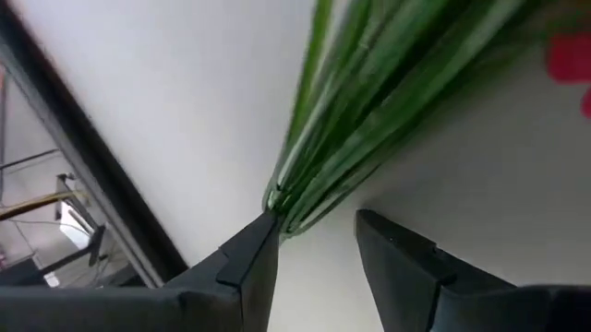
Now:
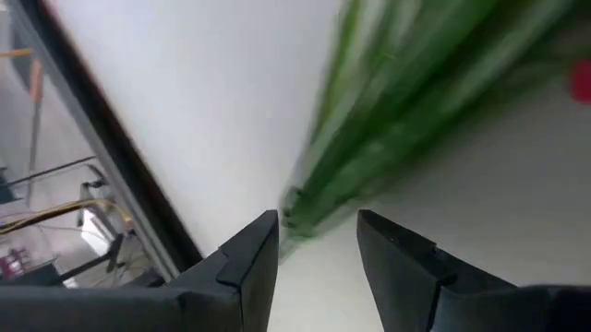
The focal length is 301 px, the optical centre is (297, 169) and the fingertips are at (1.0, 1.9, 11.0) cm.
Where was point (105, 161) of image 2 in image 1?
[70, 155]
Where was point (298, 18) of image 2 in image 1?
out of view
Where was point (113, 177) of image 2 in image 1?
[79, 172]
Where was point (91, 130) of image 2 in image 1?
[54, 122]
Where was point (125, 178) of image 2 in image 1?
[93, 173]
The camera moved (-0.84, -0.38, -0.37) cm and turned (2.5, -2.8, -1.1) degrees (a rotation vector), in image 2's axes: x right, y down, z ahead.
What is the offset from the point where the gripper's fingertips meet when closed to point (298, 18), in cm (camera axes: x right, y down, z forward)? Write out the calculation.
Same point in image 1: out of view, so can't triangulate
Depth by eye ≈ 10.1 cm
Right of the camera = (x − centre x) × depth ÷ focal length = (298 − 297) × 10.1 ÷ 301 = 0.0 cm
Down from the camera = (y − centre y) × depth ÷ focal length = (18 − 169) × 10.1 ÷ 301 = -5.1 cm
Offset = (right, down, depth) − fingertips = (0.0, -5.1, 10.1) − (1.0, 1.9, 11.0) = (-1.0, -7.0, -0.9) cm
If I closed now, would that point be between the fingertips? no
